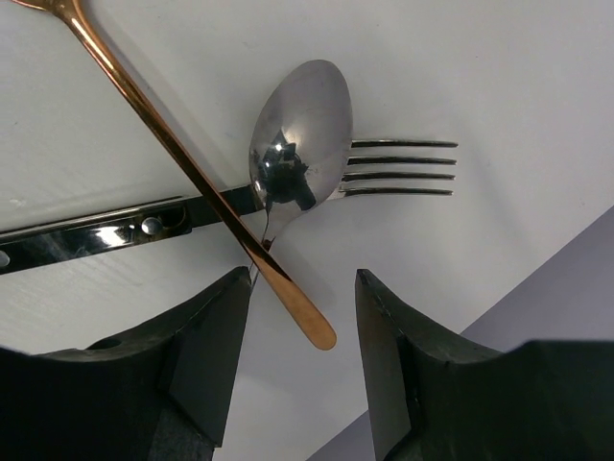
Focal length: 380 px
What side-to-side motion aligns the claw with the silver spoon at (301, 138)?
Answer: For the fingers to line up with the silver spoon at (301, 138), the hand should shift 0.1 centimetres to the right.
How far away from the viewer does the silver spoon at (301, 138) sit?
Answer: The depth of the silver spoon at (301, 138) is 12.5 centimetres.
